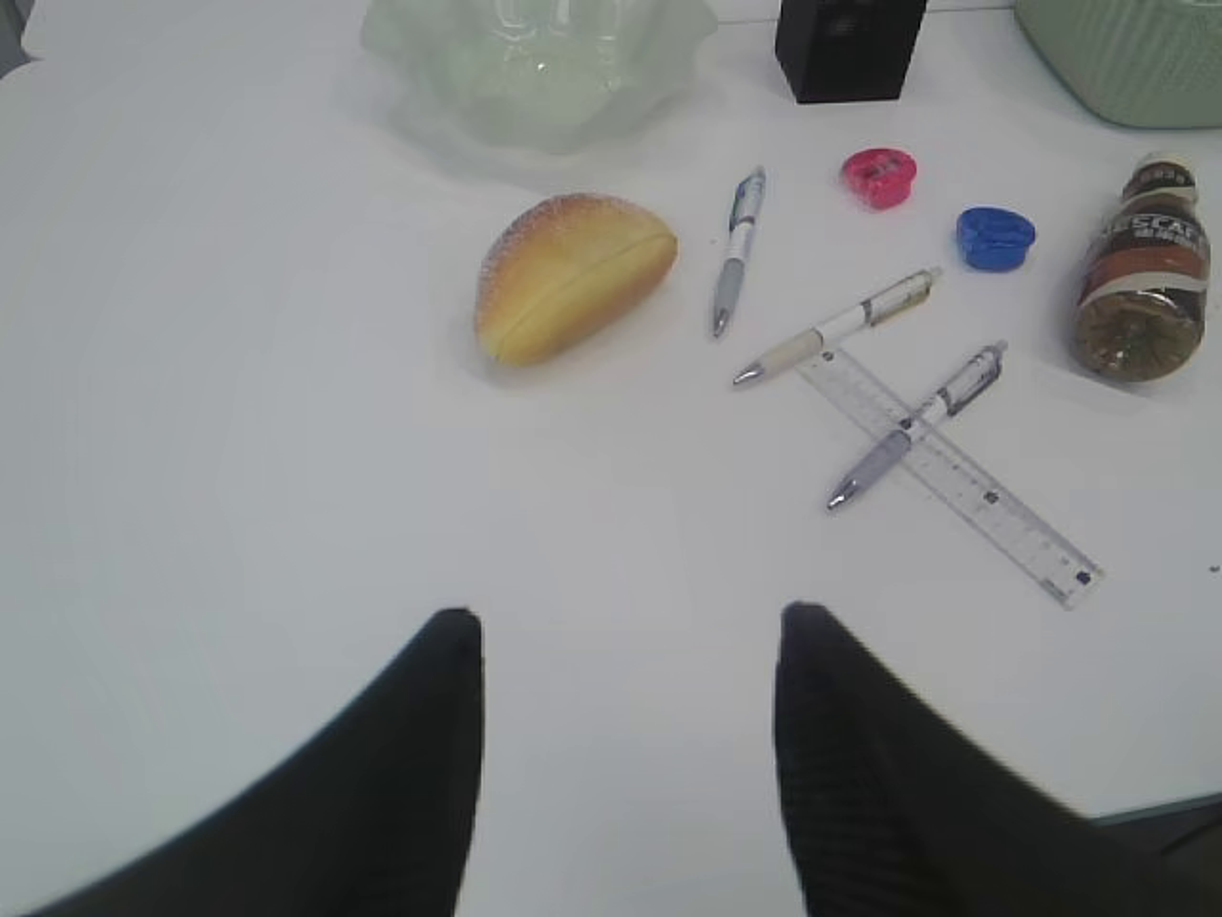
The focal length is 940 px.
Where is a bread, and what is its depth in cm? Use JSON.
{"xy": [579, 258], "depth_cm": 44.2}
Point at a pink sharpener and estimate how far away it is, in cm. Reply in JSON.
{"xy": [881, 176], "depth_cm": 55.7}
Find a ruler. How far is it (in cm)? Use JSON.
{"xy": [1045, 554], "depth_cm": 41.2}
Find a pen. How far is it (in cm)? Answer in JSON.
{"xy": [974, 381], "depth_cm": 46.8}
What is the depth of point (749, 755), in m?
0.351
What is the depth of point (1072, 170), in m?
0.591
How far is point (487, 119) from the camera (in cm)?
59.1
